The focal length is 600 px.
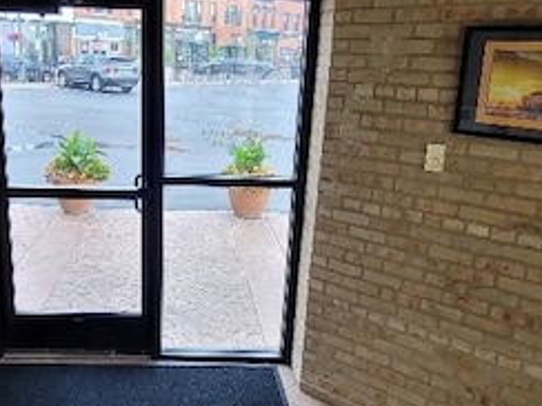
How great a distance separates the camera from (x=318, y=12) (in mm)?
3260

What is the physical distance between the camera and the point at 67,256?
146 inches

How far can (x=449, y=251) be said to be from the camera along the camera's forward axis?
282 centimetres

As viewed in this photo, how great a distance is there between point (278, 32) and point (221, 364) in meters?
1.99

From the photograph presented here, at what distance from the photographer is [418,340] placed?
2.99 metres

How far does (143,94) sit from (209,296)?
177cm

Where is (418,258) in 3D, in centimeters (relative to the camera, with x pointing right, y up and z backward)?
(68, -27, -292)

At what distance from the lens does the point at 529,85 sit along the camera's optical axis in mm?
2518

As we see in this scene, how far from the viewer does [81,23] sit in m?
3.17

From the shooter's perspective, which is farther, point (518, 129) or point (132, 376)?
point (132, 376)

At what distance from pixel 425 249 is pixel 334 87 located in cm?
90

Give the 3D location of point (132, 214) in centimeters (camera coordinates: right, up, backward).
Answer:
(-84, -7, -349)

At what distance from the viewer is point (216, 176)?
11.2 ft

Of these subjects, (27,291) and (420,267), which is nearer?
(420,267)

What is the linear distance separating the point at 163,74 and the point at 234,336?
1.76m

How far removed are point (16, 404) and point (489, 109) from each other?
2737 mm

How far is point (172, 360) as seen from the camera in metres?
3.66

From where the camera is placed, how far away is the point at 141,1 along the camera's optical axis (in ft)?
10.3

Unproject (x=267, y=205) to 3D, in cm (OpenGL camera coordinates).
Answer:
(-5, -2, -421)

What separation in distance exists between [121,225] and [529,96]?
2.24m
